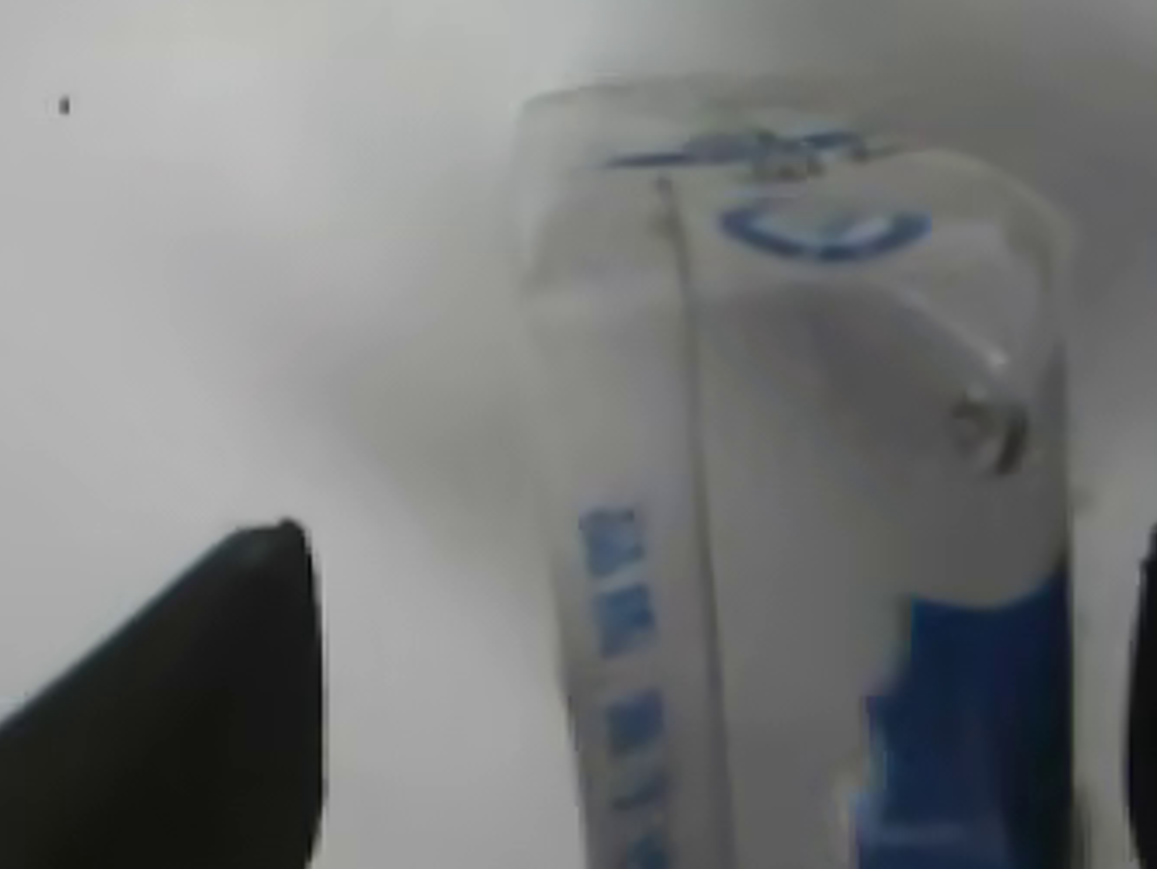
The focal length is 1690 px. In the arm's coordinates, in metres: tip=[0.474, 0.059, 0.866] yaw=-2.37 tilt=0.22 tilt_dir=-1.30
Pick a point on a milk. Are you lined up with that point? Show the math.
Milk: at (795, 566)
Where the gripper would land: (730, 663)
Error right in the picture ~ 0.003 m
Error up in the picture ~ 0.011 m
Picture right, in the arm's axes = (cos(yaw), sin(yaw)) = (cos(-2.37), sin(-2.37)) = (-0.717, -0.697)
Picture up, in the arm's axes = (-sin(yaw), cos(yaw)) = (0.697, -0.717)
Move = error right * picture right + error up * picture up = 0.003 * (-0.717, -0.697) + 0.011 * (0.697, -0.717) = (0.006, -0.010) m
Goal = tip + move = (0.474, 0.059) + (0.006, -0.010) = (0.480, 0.049) m
Length of the move = sqrt(0.006**2 + (-0.010)**2) = 0.012 m
Lined up (within 0.02 m)? 0.012 < 0.02, so yes
